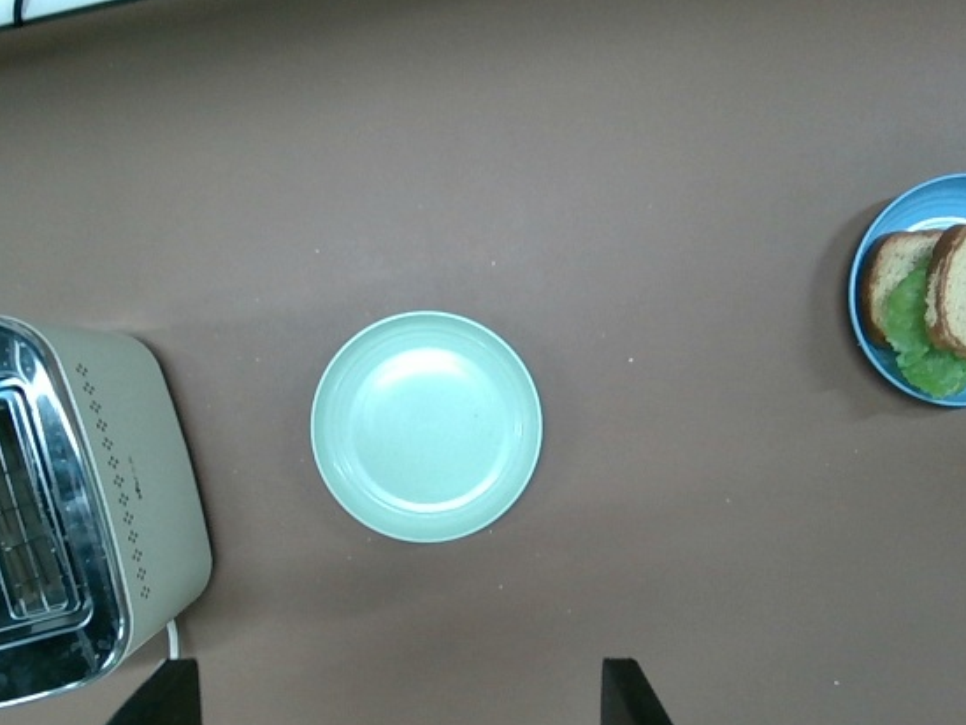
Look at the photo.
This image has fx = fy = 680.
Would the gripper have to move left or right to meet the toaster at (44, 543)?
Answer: left
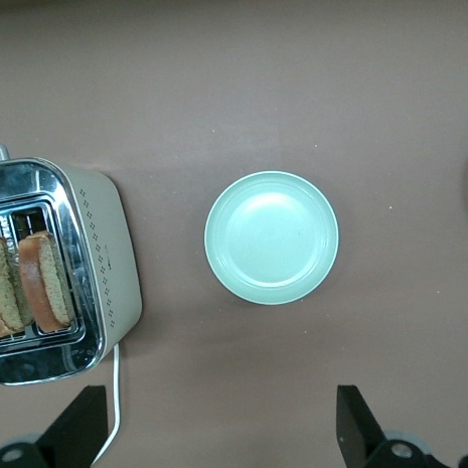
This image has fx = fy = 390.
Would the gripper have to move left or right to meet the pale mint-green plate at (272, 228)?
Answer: right
